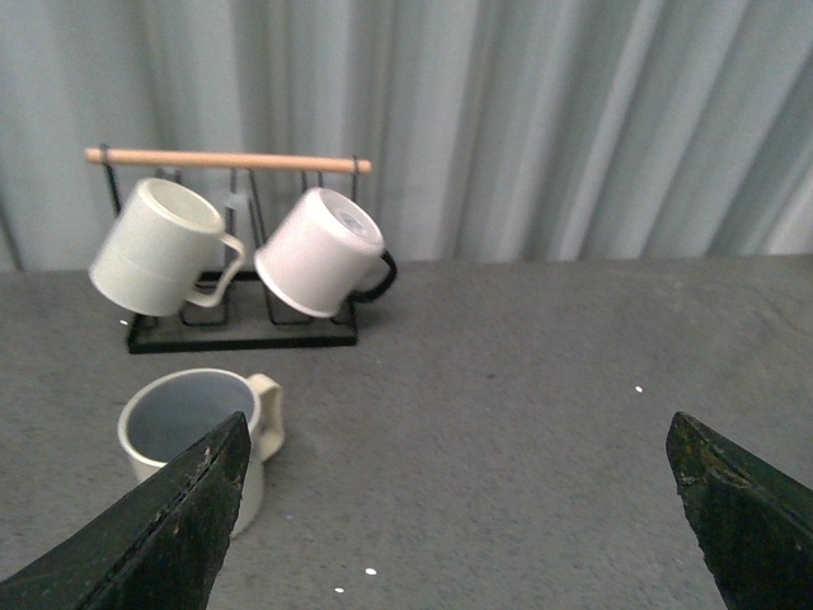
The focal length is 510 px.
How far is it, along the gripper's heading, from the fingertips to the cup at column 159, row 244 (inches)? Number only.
12.2
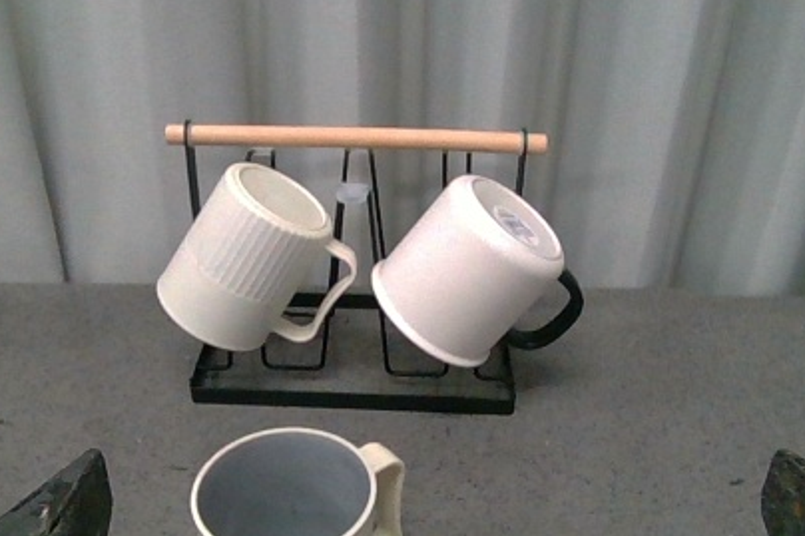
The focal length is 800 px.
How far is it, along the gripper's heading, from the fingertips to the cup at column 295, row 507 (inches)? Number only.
9.0
